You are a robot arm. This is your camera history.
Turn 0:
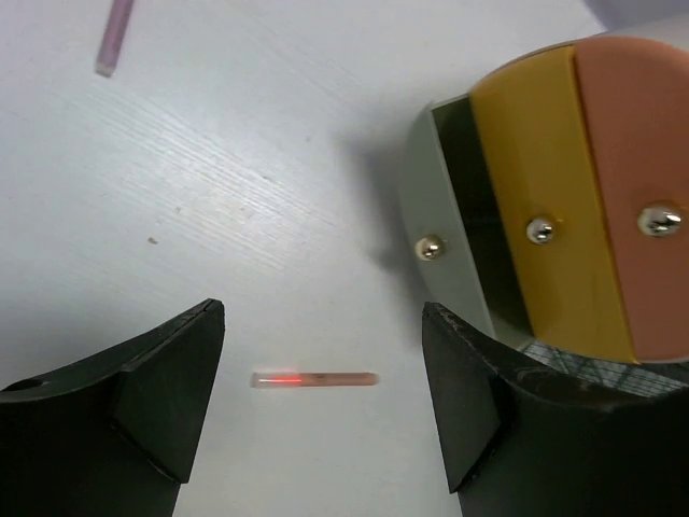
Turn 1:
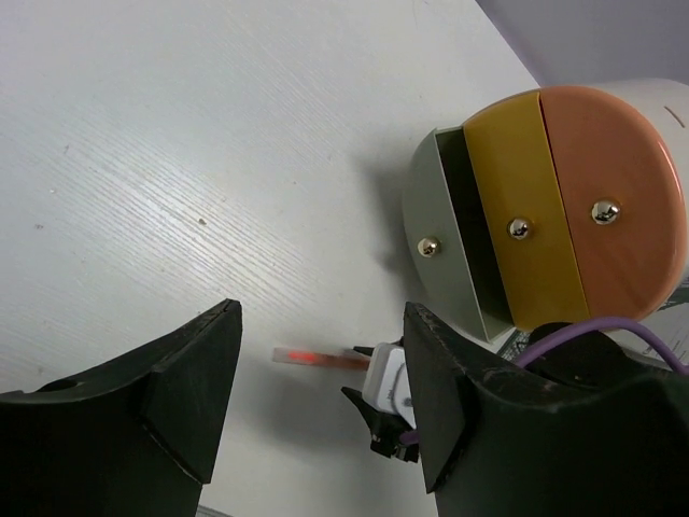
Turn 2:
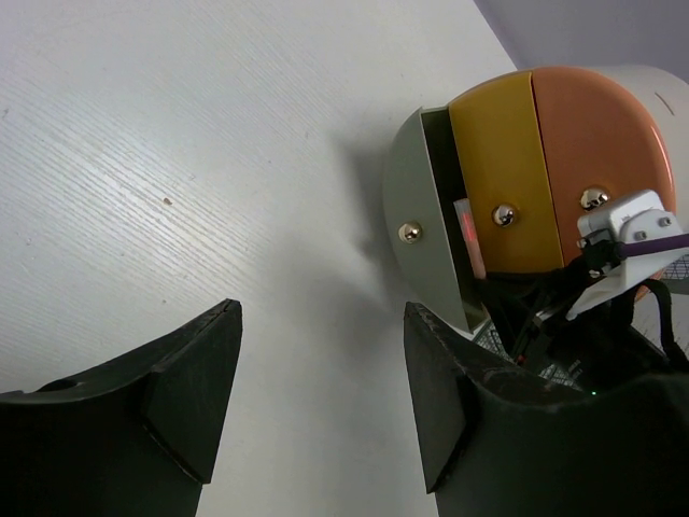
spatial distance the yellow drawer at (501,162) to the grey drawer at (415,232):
9.9 centimeters
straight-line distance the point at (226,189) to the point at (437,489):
31.5 centimeters
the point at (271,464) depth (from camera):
38.5 centimeters
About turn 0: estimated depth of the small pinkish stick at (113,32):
29.8 centimeters
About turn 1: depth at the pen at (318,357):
42.4 centimeters
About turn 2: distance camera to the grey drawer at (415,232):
41.0 centimeters
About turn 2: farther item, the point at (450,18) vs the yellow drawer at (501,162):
The point at (450,18)
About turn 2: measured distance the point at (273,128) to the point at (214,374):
32.1 centimeters
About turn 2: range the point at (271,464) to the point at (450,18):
57.7 centimeters
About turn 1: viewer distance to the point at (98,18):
34.0 centimeters
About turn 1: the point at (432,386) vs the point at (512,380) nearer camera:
The point at (512,380)
